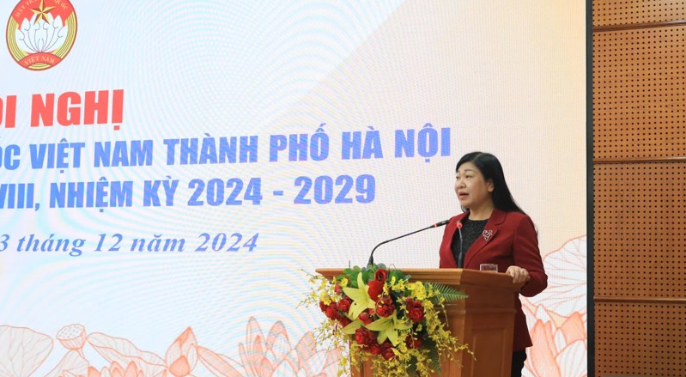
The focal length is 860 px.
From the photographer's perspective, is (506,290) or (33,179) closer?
(506,290)

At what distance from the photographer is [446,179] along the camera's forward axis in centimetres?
471

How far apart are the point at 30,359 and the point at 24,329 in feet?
0.62

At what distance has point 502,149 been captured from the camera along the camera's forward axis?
4.61m

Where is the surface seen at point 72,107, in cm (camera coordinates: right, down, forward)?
(-169, -50, 544)

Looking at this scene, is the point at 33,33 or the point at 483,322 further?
the point at 33,33

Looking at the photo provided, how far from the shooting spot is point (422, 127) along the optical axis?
478cm

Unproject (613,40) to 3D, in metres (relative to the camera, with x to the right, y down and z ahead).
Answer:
(1.44, -0.79, 4.55)

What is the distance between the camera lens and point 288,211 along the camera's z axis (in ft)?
16.3

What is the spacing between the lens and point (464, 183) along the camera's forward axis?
3.72 meters

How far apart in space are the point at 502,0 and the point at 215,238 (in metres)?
2.12

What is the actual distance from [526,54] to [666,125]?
2.67ft

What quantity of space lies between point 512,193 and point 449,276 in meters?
2.05

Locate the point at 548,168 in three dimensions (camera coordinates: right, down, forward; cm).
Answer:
(108, -10, 450)

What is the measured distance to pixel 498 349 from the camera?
294cm

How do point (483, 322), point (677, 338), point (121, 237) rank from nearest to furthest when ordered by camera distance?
point (483, 322)
point (677, 338)
point (121, 237)

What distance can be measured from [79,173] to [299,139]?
4.68 feet

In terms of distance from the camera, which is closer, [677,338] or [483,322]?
[483,322]

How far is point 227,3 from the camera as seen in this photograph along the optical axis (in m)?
5.25

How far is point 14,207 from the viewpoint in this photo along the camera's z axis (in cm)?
548

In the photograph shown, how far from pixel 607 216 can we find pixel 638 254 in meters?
0.25

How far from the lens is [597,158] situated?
450cm

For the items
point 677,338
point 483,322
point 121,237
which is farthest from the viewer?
point 121,237
